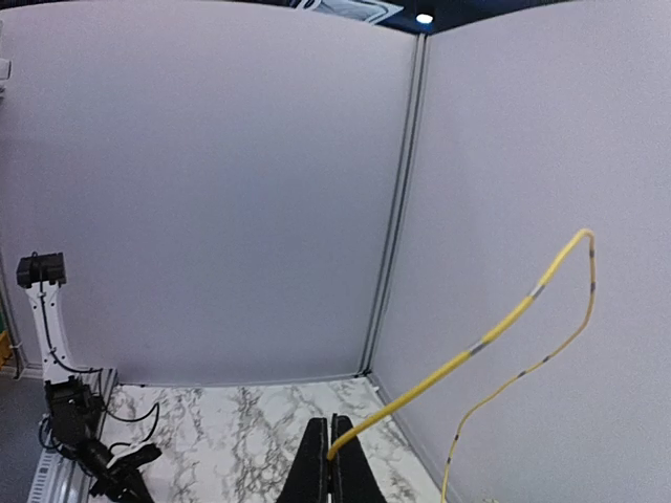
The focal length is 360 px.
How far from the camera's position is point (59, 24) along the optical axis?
53.3 cm

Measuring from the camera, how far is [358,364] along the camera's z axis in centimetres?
106.5

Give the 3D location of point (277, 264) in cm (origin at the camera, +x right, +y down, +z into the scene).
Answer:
(-12.1, 3.8, 88.1)

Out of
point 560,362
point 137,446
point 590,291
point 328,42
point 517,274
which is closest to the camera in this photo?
point 590,291

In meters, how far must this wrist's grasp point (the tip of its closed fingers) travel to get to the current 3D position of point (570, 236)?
0.501

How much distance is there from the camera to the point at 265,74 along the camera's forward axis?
722 mm

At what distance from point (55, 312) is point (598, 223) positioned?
0.856m

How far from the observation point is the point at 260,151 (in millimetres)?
778

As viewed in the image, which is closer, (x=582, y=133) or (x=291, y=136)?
(x=582, y=133)

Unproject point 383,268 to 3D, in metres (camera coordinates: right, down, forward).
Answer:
(0.152, 0.053, 0.968)

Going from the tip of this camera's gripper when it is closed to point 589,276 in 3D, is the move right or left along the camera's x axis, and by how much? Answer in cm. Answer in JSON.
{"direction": "right", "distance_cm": 36.2}

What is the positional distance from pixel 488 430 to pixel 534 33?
0.707 m

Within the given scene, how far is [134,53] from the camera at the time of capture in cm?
61.8

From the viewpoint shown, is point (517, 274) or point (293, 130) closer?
point (517, 274)

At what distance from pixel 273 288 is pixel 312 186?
0.274 meters

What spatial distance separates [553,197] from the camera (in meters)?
0.474

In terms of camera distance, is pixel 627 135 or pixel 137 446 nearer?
pixel 627 135

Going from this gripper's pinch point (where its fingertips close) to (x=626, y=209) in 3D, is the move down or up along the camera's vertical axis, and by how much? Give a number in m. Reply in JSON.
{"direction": "up", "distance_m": 0.103}

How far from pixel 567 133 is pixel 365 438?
74.5 centimetres

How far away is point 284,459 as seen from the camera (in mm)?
677

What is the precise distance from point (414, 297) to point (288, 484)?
2.677 feet

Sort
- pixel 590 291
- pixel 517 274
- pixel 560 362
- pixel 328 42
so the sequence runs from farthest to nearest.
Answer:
pixel 328 42, pixel 517 274, pixel 560 362, pixel 590 291

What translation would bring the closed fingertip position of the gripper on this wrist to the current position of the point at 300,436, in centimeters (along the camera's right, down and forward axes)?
(-6.2, 37.7, 65.9)

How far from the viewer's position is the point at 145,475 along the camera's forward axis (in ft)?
1.836

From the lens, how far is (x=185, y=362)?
0.893m

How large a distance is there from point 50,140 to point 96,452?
2.104 feet

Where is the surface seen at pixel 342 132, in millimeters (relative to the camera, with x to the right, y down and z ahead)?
(36, -272, 818)
